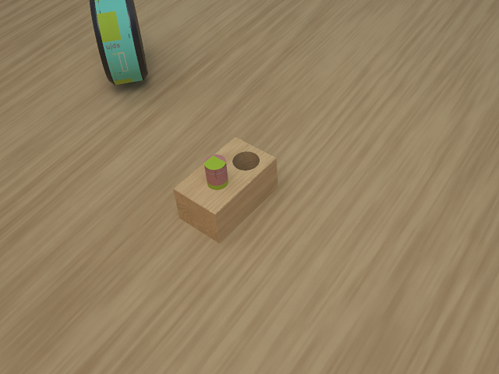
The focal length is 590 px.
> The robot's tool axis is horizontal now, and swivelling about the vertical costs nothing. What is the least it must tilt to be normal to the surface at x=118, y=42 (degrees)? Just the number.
23
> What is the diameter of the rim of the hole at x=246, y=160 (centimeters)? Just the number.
2.0
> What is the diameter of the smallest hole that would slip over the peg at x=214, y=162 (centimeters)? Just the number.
1.5
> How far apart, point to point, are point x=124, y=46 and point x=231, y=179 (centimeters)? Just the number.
16.8
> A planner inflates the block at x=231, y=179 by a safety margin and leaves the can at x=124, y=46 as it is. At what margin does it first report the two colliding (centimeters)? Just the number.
12.5
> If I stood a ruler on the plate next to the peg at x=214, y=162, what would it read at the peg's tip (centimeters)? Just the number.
2.0
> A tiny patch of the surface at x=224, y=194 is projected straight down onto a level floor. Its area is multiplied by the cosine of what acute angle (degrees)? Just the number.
0
